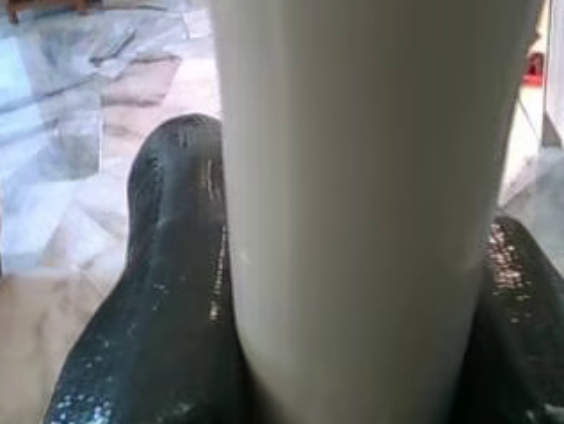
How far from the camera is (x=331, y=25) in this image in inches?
2.51

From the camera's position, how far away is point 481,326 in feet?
0.23

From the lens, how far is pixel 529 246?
3.61 inches

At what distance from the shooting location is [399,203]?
0.07m

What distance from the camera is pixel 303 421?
6.6cm

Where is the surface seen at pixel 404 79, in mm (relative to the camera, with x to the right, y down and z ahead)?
(11, -12, 66)

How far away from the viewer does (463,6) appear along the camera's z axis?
0.207 ft

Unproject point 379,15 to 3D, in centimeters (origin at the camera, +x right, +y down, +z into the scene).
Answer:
(0.9, -1.7, 6.2)

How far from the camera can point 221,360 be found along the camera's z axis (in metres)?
0.06

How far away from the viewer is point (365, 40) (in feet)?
0.21

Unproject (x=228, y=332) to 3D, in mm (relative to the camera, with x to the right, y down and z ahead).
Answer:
(-5, 11, 66)

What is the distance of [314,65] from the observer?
6.7 centimetres
